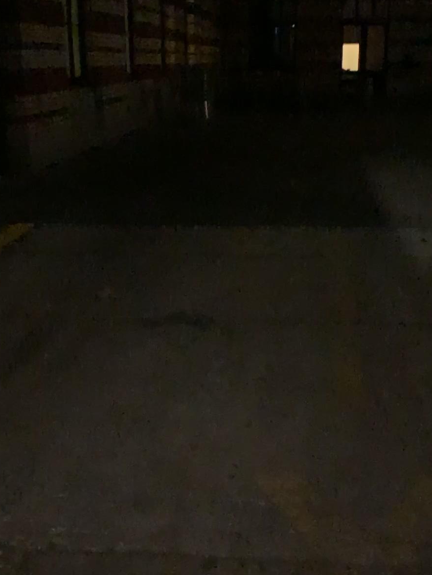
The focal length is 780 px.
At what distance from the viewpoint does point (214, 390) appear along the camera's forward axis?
329 centimetres

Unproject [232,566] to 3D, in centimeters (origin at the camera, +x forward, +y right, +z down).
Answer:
(228, 5, 80)

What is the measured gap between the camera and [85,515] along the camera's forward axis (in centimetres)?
252

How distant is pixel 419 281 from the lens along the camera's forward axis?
14.6ft

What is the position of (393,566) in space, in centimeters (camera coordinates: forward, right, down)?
(226, 51, 80)

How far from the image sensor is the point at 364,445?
2855 mm

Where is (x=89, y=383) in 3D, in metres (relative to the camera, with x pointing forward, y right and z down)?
(3.37, -0.54, 0.41)

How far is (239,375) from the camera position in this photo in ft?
11.2

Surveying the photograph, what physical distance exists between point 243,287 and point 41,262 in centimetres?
134

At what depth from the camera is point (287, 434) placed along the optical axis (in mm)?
2946

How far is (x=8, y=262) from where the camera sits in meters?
4.89

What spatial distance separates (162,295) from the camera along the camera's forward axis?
170 inches

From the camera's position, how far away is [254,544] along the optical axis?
93.0 inches

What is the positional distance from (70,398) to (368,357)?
1.33m
